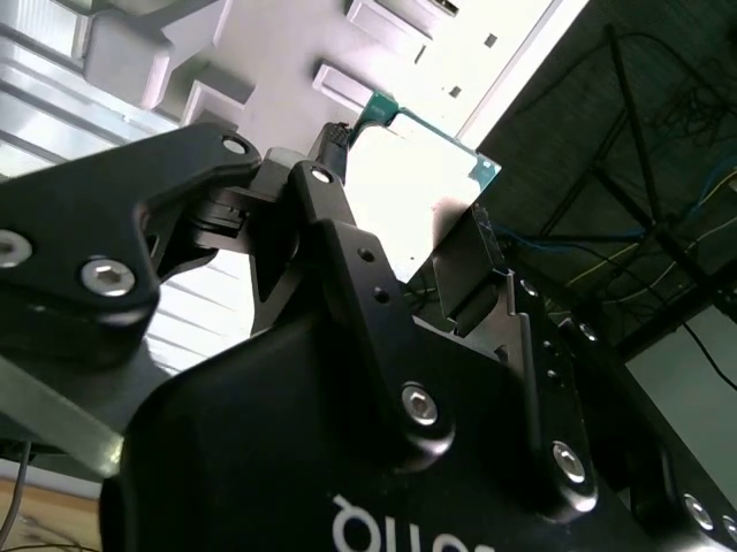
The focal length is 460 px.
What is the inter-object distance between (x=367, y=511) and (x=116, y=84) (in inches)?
7.67

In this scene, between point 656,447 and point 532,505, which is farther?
point 656,447

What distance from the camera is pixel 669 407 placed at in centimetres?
113.3

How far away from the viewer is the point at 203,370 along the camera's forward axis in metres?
0.065

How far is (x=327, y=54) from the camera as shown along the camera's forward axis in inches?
12.08

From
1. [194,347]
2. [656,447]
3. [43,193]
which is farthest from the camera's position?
[194,347]

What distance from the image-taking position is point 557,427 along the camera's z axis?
8.1 cm

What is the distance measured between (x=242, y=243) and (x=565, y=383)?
0.258 ft

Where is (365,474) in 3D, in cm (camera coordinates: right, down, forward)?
(0.0, 2.8, 6.4)

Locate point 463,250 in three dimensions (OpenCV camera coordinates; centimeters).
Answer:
(3.2, -0.8, 14.9)

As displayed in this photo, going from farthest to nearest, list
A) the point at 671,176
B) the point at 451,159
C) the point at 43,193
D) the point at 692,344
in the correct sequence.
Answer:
the point at 671,176 → the point at 692,344 → the point at 451,159 → the point at 43,193

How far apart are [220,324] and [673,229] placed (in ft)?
4.538

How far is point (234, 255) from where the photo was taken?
1.368 ft

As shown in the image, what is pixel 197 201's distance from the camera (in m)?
0.100

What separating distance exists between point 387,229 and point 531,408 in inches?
3.36

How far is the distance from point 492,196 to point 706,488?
1267mm

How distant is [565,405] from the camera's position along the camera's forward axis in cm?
8.7

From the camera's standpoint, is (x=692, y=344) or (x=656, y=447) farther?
(x=692, y=344)

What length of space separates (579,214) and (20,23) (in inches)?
52.23

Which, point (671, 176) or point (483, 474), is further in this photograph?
point (671, 176)

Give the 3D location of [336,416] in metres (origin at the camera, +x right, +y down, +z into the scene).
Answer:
(-0.004, 0.022, 0.070)

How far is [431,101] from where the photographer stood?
0.334 meters

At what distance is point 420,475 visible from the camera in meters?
0.068
